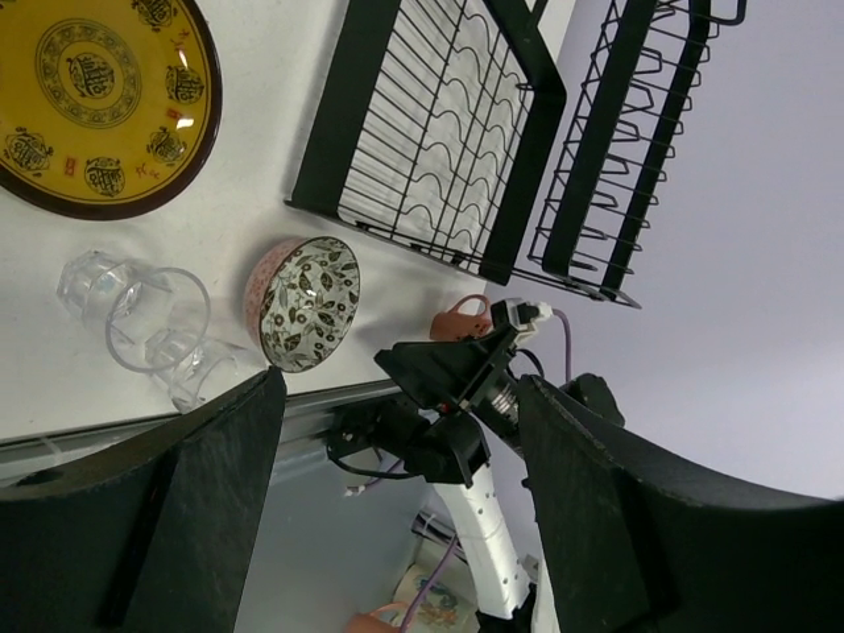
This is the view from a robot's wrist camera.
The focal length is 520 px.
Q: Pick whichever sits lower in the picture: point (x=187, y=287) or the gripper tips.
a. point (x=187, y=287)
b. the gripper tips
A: b
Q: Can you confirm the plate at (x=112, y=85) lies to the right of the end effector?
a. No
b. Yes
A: a
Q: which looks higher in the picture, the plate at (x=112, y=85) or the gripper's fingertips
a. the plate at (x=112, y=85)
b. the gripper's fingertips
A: a
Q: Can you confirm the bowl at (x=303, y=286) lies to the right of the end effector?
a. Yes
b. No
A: b
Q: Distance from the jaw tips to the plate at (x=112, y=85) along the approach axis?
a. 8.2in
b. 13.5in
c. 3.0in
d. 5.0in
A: a
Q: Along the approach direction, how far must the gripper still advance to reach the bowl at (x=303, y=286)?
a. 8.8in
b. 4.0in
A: a
